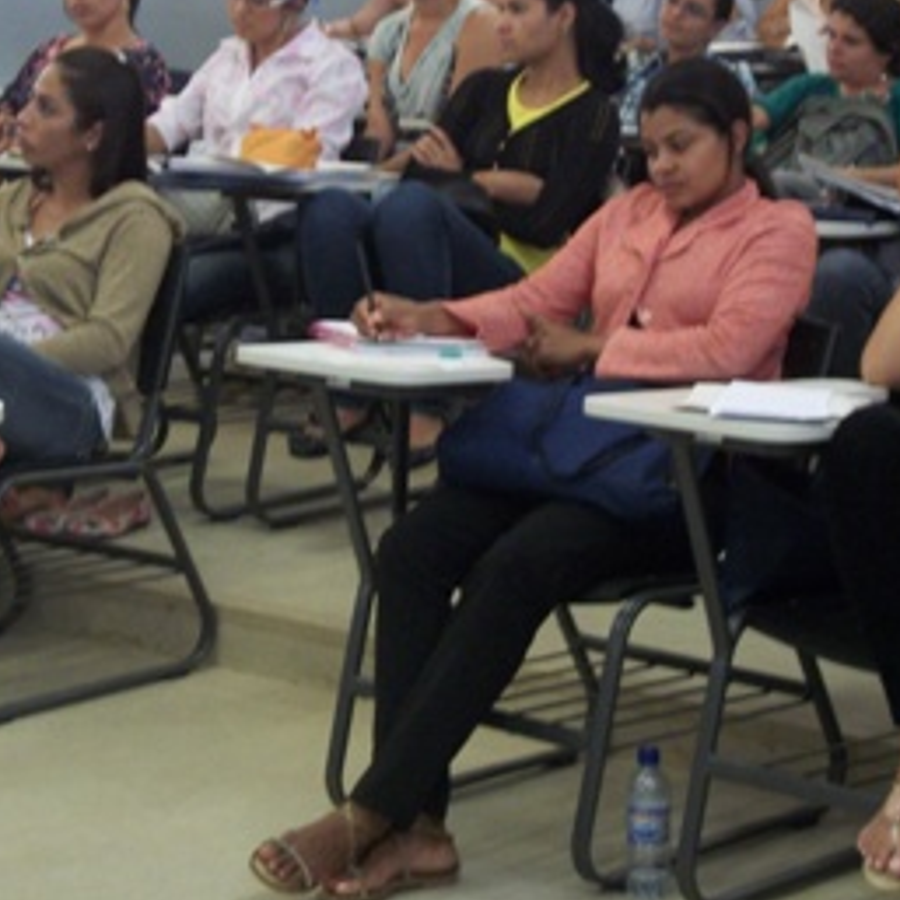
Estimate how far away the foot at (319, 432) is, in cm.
656.1
